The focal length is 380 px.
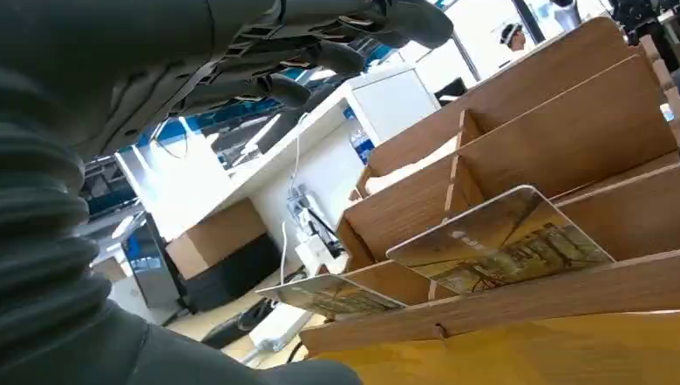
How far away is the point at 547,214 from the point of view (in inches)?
4.02

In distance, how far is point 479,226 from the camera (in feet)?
0.368

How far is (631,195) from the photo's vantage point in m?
0.122

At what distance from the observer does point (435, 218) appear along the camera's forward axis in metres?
0.252

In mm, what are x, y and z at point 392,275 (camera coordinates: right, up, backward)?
(29, -46, -205)

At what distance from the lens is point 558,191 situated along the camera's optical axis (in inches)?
8.20

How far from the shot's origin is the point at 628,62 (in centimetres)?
17.1

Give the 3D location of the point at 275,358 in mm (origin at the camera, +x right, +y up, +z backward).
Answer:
(-73, -188, -422)

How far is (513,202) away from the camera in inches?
3.99

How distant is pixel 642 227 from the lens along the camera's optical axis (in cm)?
12.5

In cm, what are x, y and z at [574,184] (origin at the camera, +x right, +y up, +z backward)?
(13.2, 0.5, -20.3)

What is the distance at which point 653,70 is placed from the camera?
0.167 m
